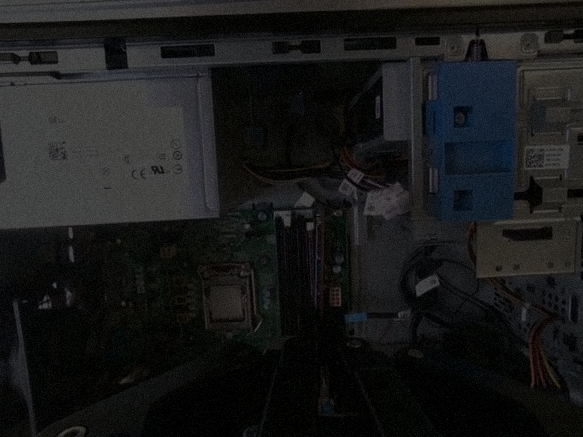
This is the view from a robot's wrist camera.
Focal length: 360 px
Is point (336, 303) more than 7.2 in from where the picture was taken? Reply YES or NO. YES
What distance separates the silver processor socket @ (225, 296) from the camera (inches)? 14
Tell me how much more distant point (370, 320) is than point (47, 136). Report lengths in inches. 7
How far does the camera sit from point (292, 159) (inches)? 14
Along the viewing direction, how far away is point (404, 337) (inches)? 15
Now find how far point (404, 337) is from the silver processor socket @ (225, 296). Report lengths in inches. 8
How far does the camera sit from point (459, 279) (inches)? 14
